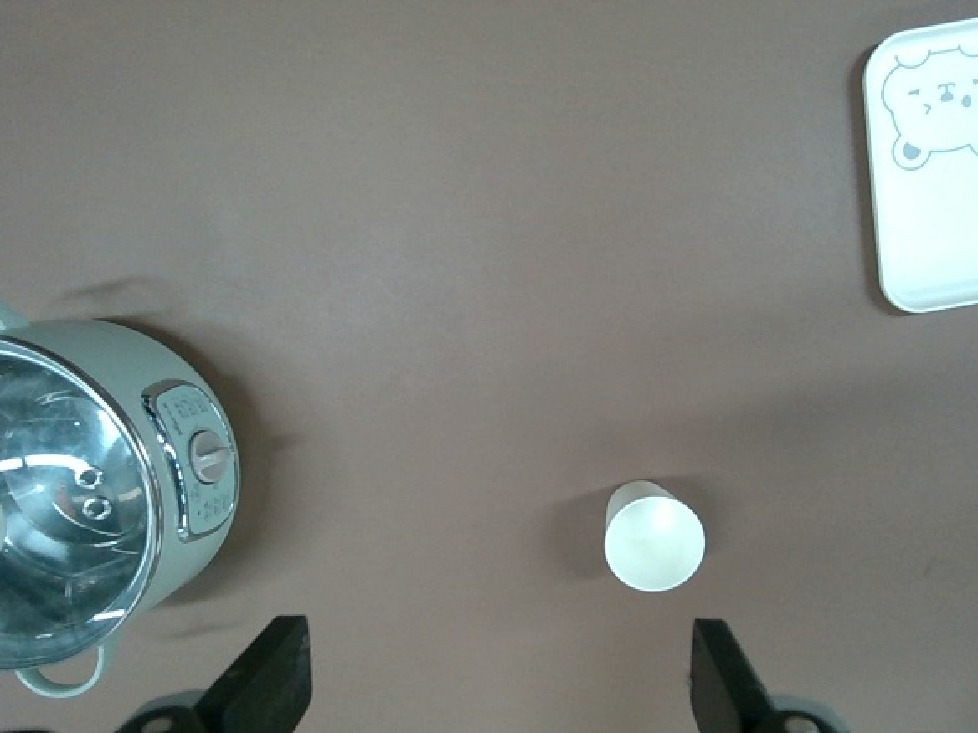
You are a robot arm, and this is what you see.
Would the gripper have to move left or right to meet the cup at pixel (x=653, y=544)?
right
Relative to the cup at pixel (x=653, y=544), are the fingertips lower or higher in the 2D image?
lower
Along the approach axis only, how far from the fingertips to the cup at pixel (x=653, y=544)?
approx. 12.8 in
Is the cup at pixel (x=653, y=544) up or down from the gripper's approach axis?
down
